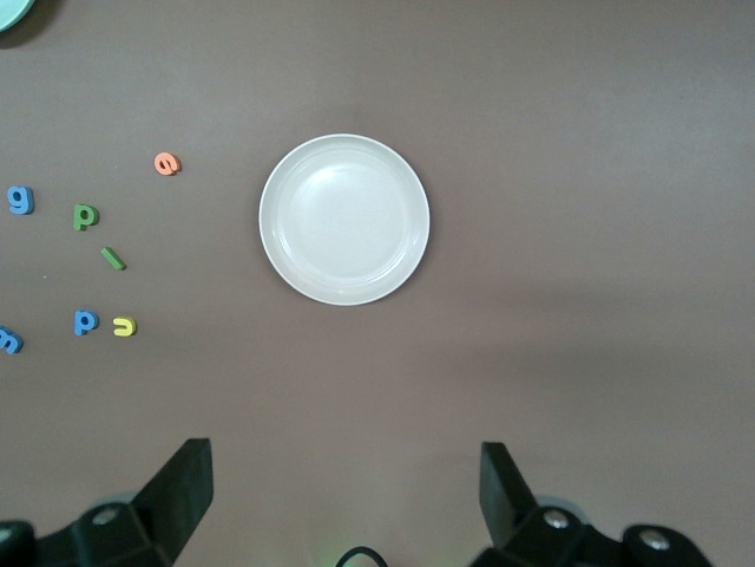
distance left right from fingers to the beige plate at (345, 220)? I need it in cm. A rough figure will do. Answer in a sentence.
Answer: Laterally, the beige plate at (345, 220) lies away from the gripper tips by 3 cm to the left.
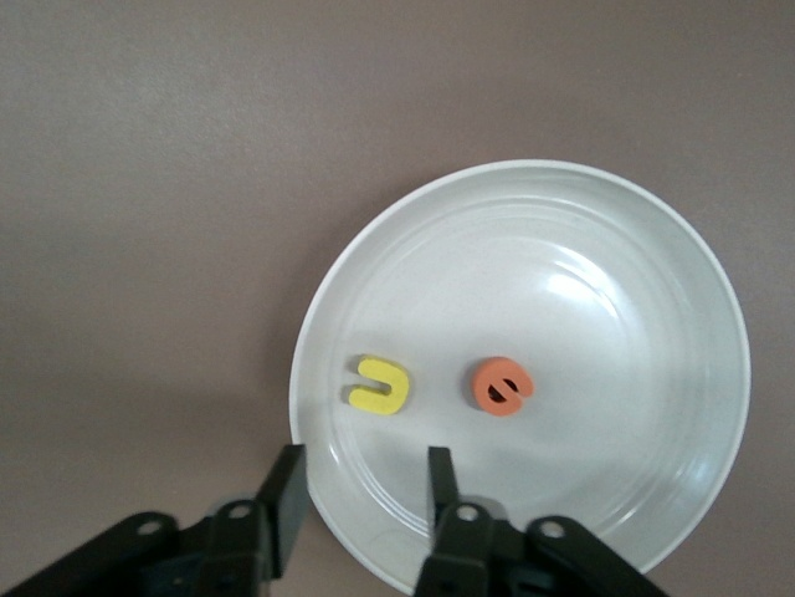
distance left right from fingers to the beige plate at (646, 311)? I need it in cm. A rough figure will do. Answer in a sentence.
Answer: Laterally, the beige plate at (646, 311) lies away from the gripper tips by 12 cm to the right.
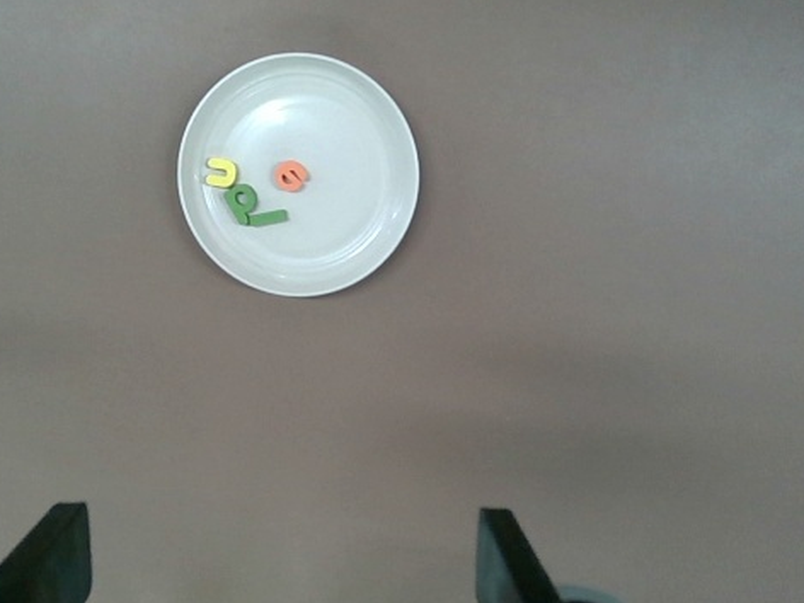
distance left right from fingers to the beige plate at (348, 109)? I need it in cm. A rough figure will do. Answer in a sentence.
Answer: Laterally, the beige plate at (348, 109) lies away from the gripper tips by 3 cm to the right.
